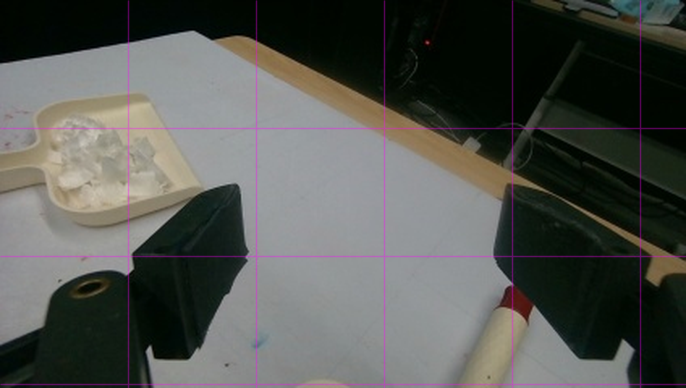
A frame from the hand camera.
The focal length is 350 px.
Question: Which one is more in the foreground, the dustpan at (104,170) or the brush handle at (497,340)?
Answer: brush handle

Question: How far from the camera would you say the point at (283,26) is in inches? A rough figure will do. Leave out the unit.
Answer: 55

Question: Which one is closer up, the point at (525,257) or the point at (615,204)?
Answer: point at (525,257)

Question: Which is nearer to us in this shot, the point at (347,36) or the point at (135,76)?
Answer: point at (135,76)

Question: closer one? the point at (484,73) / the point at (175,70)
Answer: point at (175,70)

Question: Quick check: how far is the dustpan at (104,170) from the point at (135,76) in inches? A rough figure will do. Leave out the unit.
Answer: 7

